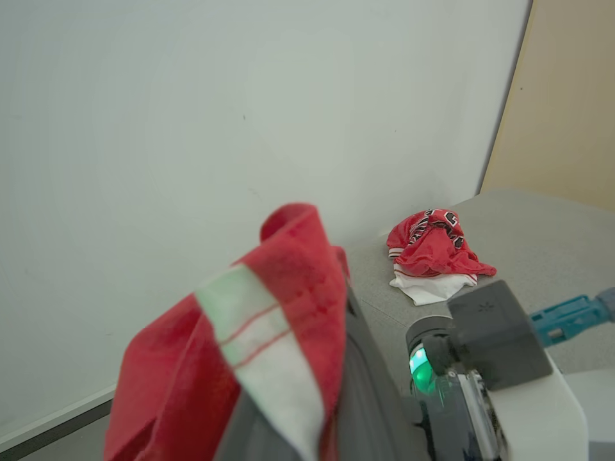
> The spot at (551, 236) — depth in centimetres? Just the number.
70.4
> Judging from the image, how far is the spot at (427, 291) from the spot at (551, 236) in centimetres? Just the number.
40.7
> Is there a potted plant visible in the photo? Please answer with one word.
No
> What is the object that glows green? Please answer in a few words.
An indicator light
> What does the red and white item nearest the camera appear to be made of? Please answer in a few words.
Fabric
